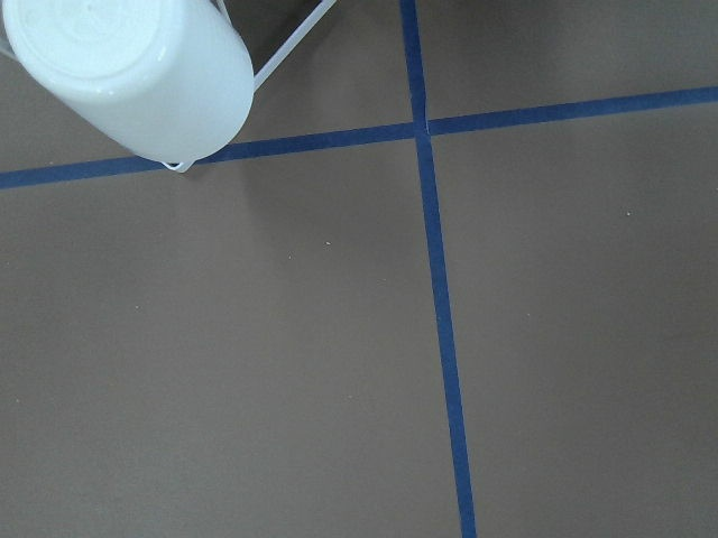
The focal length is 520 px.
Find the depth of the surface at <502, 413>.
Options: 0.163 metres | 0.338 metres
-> 0.338 metres
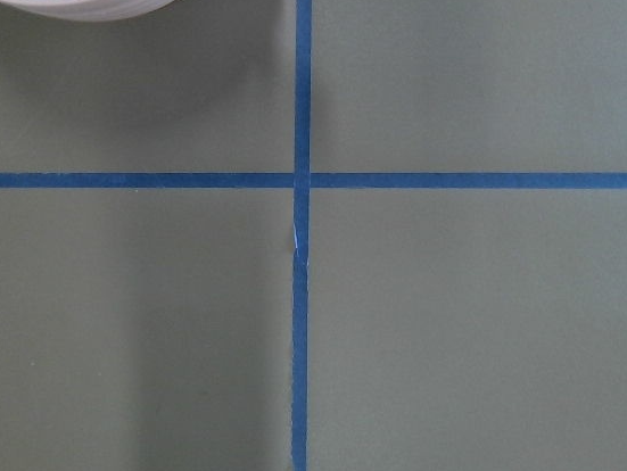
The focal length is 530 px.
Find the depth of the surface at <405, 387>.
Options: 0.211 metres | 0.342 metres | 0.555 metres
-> 0.342 metres
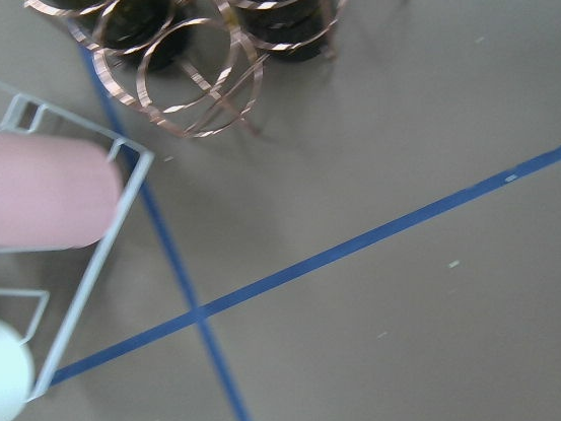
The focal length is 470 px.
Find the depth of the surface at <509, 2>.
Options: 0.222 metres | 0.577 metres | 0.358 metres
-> 0.358 metres
